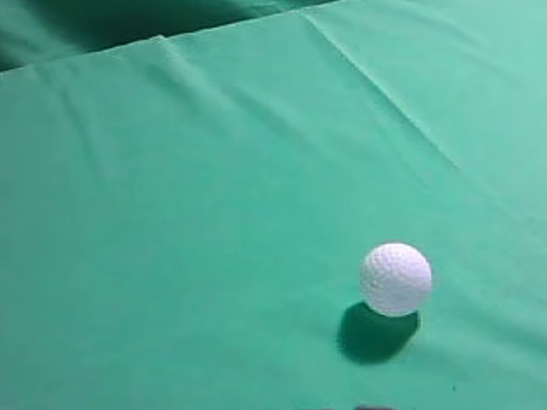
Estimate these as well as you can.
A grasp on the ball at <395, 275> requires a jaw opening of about 1.4 inches.
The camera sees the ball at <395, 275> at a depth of 17.1 inches.
